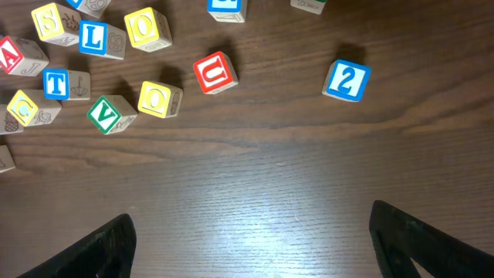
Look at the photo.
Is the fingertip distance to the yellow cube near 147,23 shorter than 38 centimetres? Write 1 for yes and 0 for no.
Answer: 1
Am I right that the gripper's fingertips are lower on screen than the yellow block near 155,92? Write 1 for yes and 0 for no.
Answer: 1
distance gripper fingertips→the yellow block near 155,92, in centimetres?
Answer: 18.5
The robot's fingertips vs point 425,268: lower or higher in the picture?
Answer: higher
